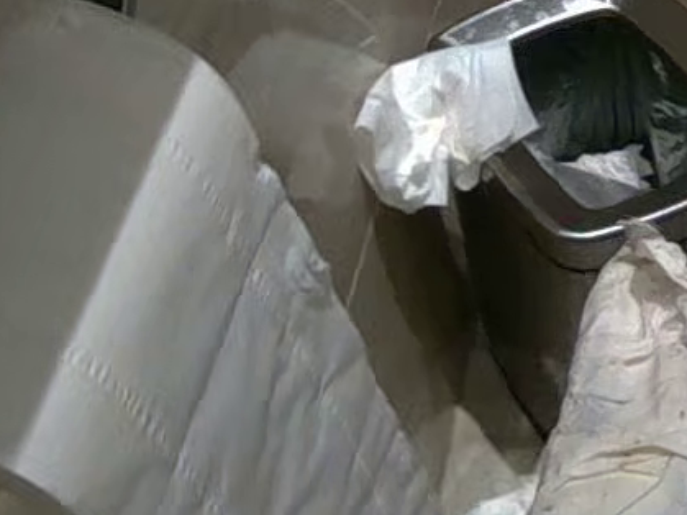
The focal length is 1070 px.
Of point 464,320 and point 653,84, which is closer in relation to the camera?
point 653,84

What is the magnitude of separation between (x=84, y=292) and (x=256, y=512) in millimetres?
86

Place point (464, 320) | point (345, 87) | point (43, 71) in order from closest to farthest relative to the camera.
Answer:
point (43, 71), point (345, 87), point (464, 320)

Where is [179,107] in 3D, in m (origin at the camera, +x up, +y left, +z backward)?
(0.032, 0.034, -0.246)

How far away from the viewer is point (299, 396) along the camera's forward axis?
295 millimetres

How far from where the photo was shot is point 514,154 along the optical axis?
656mm

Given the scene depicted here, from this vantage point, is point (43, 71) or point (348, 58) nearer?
point (43, 71)

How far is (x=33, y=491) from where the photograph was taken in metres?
0.201

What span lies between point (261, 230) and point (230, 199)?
15 millimetres

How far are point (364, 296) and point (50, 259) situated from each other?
1.462ft

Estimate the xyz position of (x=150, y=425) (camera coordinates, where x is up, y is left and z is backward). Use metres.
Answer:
(-0.035, 0.039, -0.233)

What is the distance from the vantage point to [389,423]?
1.163 feet

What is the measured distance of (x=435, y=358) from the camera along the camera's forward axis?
2.712 feet

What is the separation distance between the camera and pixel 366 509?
33.9 centimetres

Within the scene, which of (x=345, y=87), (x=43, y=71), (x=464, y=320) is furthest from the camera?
(x=464, y=320)

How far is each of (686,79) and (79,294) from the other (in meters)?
0.552

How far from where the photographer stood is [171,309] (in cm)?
24.1

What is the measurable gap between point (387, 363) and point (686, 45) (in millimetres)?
292

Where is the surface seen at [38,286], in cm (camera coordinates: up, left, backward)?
(-0.6, 5.5, -21.6)

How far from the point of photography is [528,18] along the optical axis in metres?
0.733

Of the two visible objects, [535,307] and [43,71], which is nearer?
[43,71]

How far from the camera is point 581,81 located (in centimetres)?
78.6

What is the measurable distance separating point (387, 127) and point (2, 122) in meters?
0.423
